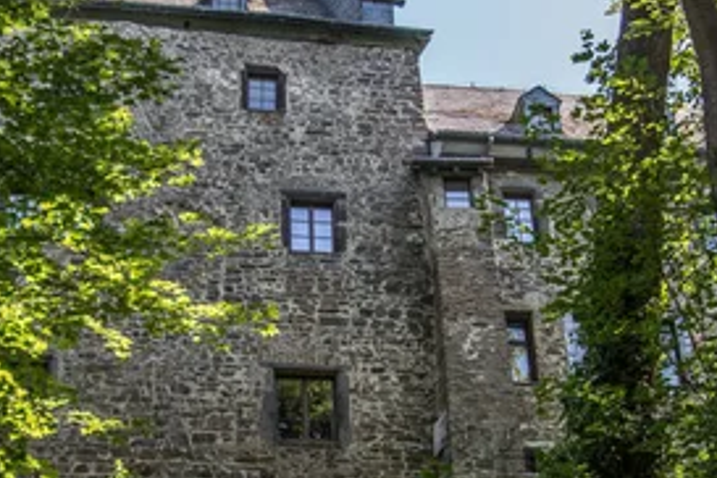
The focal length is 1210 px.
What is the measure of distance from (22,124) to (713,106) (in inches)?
206

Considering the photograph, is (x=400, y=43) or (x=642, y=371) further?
(x=400, y=43)

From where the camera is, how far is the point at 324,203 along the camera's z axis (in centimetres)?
2037

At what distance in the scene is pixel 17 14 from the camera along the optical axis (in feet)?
31.6

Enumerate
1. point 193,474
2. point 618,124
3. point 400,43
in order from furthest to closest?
point 400,43 → point 193,474 → point 618,124

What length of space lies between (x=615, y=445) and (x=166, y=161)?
4.63m

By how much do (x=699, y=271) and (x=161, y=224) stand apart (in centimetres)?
467

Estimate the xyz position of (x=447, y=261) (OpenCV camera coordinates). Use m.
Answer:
(1.45, 0.37, 19.55)

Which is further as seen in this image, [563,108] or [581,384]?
[563,108]

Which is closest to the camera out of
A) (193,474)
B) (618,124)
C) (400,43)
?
(618,124)

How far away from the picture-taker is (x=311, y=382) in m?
18.9

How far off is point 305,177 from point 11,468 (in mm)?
10716

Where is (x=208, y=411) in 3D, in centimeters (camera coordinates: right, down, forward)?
(-226, 260, 1820)

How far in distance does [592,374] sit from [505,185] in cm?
1165

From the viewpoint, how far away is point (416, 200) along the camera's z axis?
20.5m

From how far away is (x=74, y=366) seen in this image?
18.2 m

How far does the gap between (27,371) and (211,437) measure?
7.95 m

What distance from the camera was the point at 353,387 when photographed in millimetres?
18852

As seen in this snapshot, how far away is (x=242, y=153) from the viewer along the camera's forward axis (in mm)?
20348

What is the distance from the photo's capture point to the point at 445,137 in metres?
21.0

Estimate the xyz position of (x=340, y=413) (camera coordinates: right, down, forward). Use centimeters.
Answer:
(-28, 271, 1867)

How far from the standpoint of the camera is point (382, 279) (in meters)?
19.8
